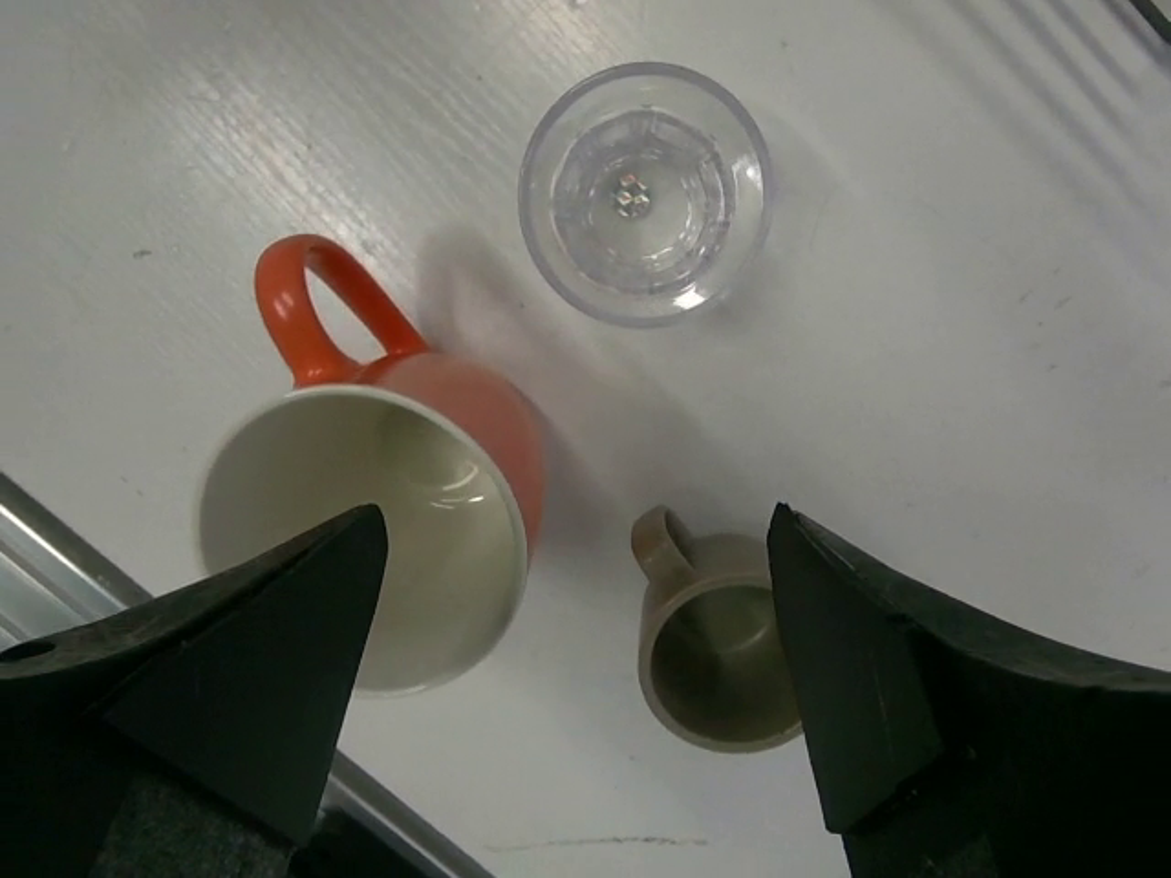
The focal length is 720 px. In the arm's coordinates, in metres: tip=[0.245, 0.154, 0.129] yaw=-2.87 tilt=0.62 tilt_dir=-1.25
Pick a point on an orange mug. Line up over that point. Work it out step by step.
Orange mug: pixel (392, 449)
Going straight down, the gripper lands at: (601, 403)
Error right in the image ~ -0.075 m
Error up in the image ~ -0.015 m
Image right, in the arm's axes = (cos(yaw), sin(yaw)) = (cos(-2.87), sin(-2.87)) = (-0.963, -0.268)
Image up, in the arm's axes = (-sin(yaw), cos(yaw)) = (0.268, -0.963)
Move = error right * image right + error up * image up = -0.075 * (-0.963, -0.268) + (-0.015) * (0.268, -0.963) = (0.068, 0.035) m
Goal = tip + move = (0.245, 0.154) + (0.068, 0.035) = (0.313, 0.189) m
Length of the move = sqrt(0.068**2 + 0.035**2) = 0.076 m
Lined up before moving (within 0.02 m)? 0.076 >= 0.02, so no
